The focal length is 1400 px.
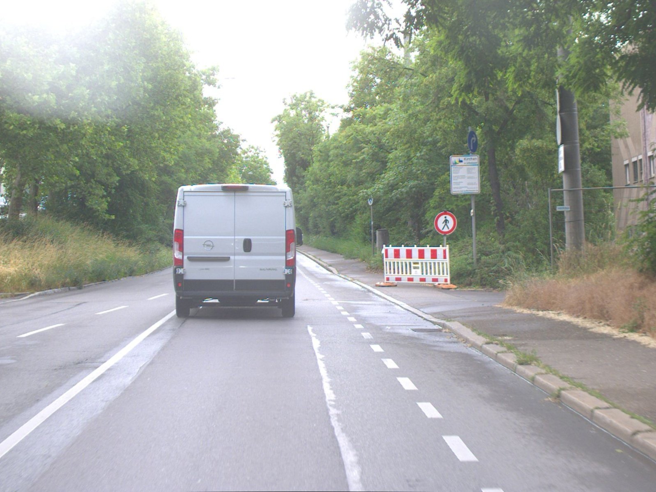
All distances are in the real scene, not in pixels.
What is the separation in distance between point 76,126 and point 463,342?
71.2ft

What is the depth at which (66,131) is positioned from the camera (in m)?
38.0

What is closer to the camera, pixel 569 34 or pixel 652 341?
pixel 652 341

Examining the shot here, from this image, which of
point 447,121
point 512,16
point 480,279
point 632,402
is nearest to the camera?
point 632,402

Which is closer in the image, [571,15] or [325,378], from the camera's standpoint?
[325,378]

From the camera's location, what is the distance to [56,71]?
37193 mm

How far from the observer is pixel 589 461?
9119 mm

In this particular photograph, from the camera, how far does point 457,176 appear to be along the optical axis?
146 feet

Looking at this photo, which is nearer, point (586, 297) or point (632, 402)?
point (632, 402)

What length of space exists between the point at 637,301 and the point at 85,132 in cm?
2316

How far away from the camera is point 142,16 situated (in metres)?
39.9

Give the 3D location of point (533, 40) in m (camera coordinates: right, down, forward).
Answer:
(3.29, -3.27, 22.56)

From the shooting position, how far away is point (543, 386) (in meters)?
13.4

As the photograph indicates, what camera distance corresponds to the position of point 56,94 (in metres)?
36.9

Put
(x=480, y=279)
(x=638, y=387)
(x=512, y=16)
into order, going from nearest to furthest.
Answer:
1. (x=638, y=387)
2. (x=512, y=16)
3. (x=480, y=279)

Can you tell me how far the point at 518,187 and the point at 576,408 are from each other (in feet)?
109

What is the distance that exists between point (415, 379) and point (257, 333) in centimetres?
612

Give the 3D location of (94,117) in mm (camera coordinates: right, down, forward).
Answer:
(-6476, -3537, 38881)

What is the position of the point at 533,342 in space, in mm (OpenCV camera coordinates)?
(2446, 1151, 16810)

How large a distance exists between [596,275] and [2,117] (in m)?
23.1

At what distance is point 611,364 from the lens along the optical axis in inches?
557

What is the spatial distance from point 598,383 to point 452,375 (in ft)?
7.03

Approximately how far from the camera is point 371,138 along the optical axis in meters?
62.6
